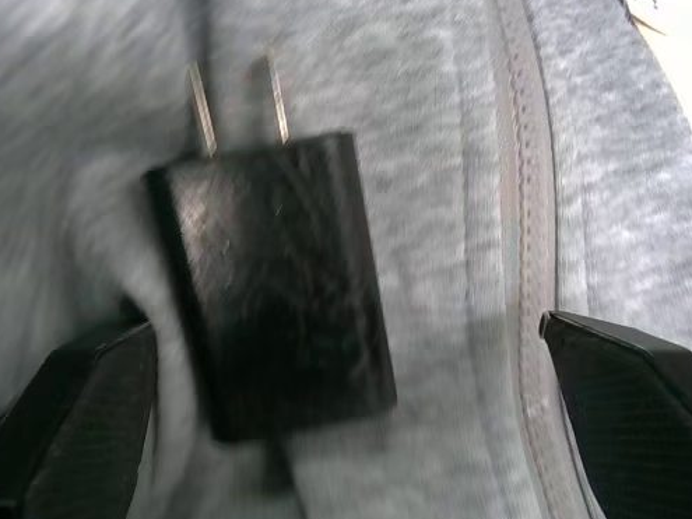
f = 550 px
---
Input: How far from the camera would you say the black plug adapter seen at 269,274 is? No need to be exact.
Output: Approximately 9 centimetres
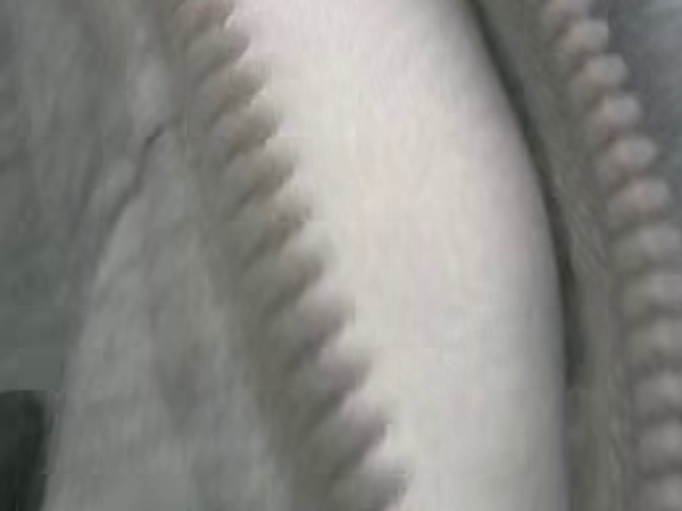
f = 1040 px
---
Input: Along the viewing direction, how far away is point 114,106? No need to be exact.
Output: Approximately 8 centimetres
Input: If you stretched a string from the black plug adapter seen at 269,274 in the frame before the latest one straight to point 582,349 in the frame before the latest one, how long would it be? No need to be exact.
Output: Approximately 5 centimetres
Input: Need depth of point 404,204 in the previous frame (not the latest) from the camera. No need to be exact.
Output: Approximately 11 centimetres
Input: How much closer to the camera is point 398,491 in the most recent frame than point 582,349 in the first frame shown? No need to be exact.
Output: 2 centimetres
